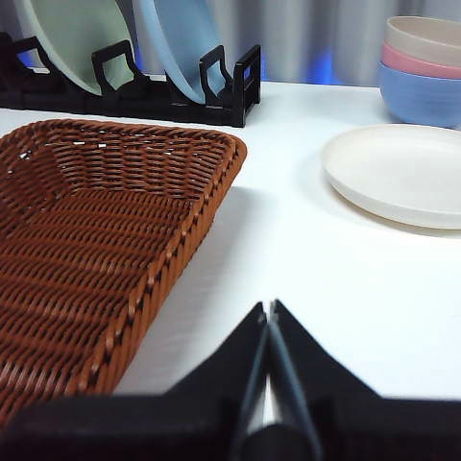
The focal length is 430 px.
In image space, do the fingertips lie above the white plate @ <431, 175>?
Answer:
No.
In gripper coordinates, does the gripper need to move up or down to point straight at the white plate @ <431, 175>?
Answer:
It's down.
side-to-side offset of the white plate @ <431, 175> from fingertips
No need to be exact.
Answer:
Around 17 cm to the right.
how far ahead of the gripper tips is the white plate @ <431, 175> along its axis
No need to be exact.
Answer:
The white plate @ <431, 175>: 33 cm.
